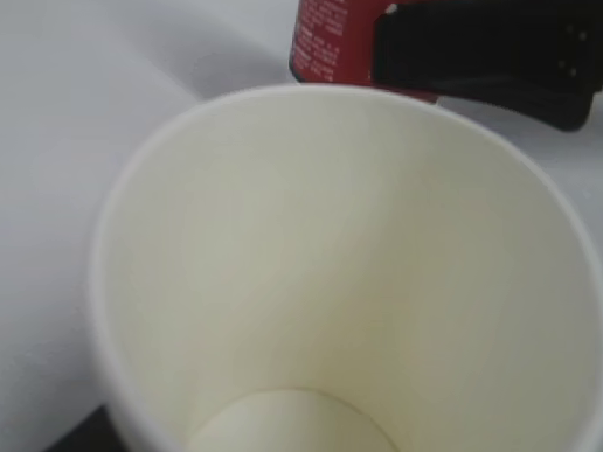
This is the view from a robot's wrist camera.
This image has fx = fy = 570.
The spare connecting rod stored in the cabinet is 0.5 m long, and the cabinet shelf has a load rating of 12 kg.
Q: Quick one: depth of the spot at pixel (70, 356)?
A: 14.1 cm.
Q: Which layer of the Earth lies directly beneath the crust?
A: The mantle
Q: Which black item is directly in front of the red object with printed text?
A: A black gripper finger
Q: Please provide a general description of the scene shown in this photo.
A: A pale, cream-coloured cup-like container fills most of the view, seen from above so that its empty interior is visible. Behind it, a red cylindrical object with light printed text stands on a light grey surface. A black gripper finger extends across the upper right, in front of the red object.
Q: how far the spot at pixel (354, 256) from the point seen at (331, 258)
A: 0.5 cm.
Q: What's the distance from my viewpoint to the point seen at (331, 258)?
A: 12.3 cm.
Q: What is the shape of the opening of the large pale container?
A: The opening of the container is round.
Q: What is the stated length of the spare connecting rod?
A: The spare connecting rod is stated to be 0.5 m long.
